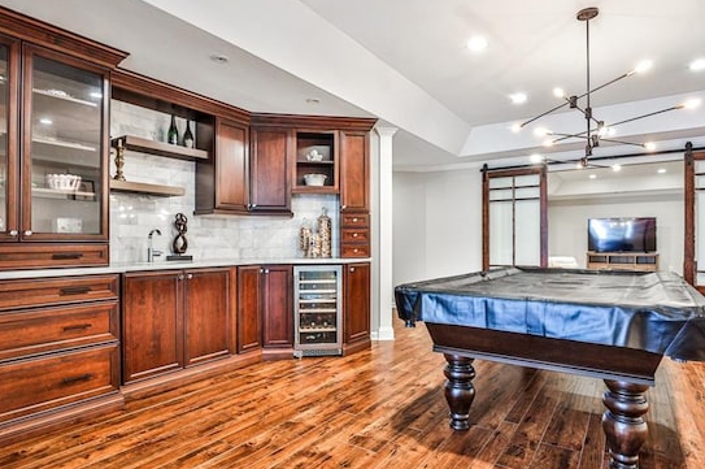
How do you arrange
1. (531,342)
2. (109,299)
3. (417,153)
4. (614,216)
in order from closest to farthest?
(531,342)
(109,299)
(417,153)
(614,216)

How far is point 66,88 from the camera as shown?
2.72 metres

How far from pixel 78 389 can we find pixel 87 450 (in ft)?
1.66

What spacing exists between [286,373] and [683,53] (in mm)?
4549

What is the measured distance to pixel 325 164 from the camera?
4481 mm

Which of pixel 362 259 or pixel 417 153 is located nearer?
pixel 362 259

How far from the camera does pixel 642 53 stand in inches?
149

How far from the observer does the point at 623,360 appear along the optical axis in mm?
1931

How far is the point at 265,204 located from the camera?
425 cm

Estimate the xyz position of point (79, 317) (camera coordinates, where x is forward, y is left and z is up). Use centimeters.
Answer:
(257, 173, -53)

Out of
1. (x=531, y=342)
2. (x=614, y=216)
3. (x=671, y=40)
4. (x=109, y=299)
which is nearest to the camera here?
(x=531, y=342)

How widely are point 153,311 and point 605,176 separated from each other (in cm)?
939

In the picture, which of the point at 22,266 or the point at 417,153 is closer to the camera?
the point at 22,266

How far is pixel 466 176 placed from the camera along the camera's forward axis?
23.6ft

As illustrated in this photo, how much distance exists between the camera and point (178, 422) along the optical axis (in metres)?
2.52

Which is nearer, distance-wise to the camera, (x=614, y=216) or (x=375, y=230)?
(x=375, y=230)

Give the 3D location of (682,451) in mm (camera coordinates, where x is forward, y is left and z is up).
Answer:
(2214, -1754, -1156)

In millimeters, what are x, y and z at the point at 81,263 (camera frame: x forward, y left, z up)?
(2683, 1797, -189)

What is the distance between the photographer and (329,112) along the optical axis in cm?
422

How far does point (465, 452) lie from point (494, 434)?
31 cm

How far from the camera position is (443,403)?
9.36 feet

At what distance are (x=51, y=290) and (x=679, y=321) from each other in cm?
321

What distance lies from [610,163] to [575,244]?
426 cm
